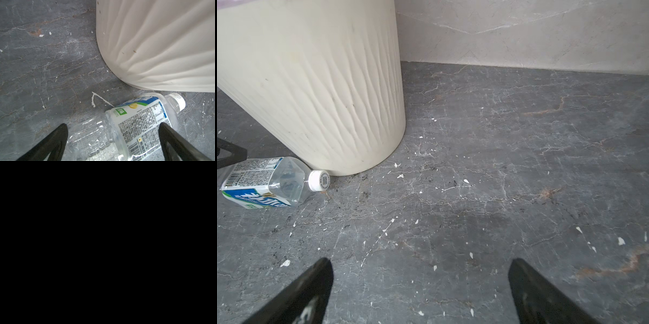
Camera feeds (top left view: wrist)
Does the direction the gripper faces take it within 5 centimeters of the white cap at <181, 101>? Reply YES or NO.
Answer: NO
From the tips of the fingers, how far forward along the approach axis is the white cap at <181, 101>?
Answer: 59 millimeters
